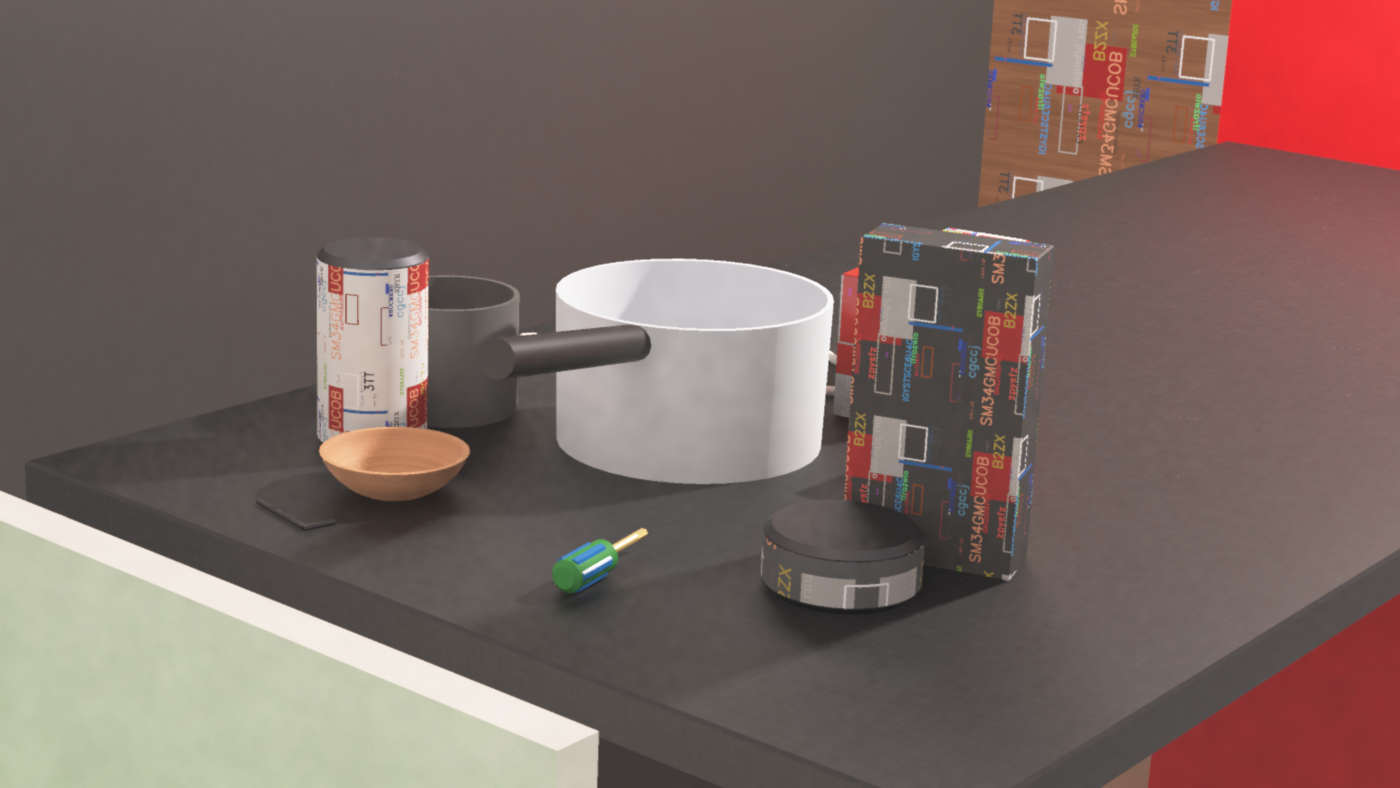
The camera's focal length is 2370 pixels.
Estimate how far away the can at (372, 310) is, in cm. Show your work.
Real size ≈ 11.4 cm
Opposite edges: (372, 237), (372, 427)
Size in the image = 427 - 237 = 190 px
Distance from the camera = focal length * real size / size in the image = 2370 * 11.4 / 190 = 142.2 cm
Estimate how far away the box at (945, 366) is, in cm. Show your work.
Real size ≈ 18.2 cm
Opposite edges: (928, 566), (958, 233)
Size in the image = sqrt((958 - 928)^2 + (566 - 233)^2) = 334 px
Distance from the camera = focal length * real size / size in the image = 2370 * 18.2 / 334 = 129.1 cm
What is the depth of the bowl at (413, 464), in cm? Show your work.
Real size ≈ 7.7 cm
Opposite edges: (325, 464), (463, 464)
Size in the image = 463 - 325 = 138 px
Distance from the camera = focal length * real size / size in the image = 2370 * 7.7 / 138 = 132.2 cm
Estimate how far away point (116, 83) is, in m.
1.77
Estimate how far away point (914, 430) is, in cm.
127.3
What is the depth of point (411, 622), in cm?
120.6
